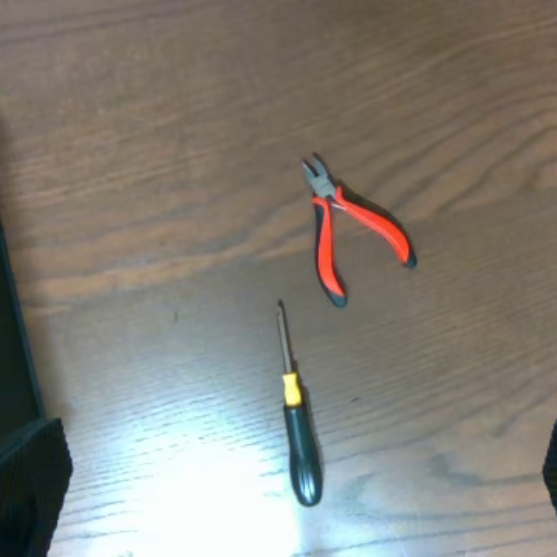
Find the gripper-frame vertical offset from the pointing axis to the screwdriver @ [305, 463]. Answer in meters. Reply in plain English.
The gripper's vertical error to the screwdriver @ [305, 463], expressed in its own frame, is 0.207 meters down.
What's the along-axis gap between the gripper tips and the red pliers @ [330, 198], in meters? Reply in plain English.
The remaining forward travel before the fingers are even with the red pliers @ [330, 198] is 0.286 meters.
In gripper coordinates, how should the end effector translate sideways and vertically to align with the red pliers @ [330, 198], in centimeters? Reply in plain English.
In the gripper frame, pointing the fingers straight at the red pliers @ [330, 198] calls for a shift of 1.8 centimeters to the right and 3.0 centimeters down.
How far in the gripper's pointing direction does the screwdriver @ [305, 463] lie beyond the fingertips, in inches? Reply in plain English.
The remaining forward travel before the fingers are even with the screwdriver @ [305, 463] is 8.2 inches.
